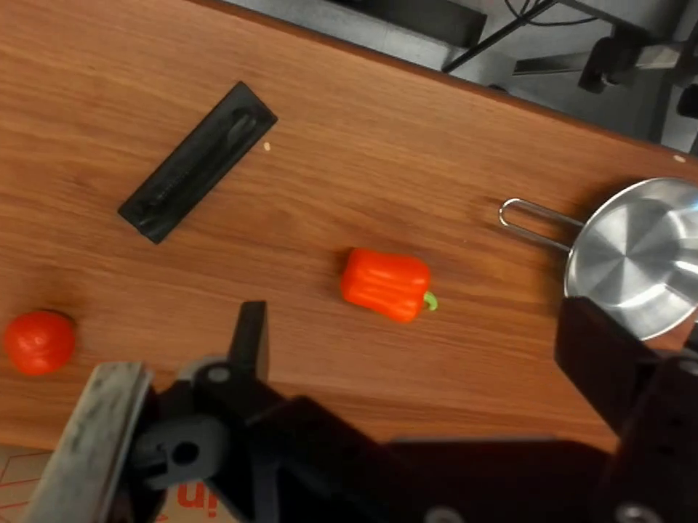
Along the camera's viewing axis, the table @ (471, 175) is 39.5 centimetres out.
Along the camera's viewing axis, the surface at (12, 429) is 38.7 centimetres out.
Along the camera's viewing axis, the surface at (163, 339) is 38.7 centimetres out.
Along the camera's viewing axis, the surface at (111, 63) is 31.9 centimetres out.
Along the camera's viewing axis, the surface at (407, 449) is 9.4 centimetres out.
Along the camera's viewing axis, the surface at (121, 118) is 33.0 centimetres out.
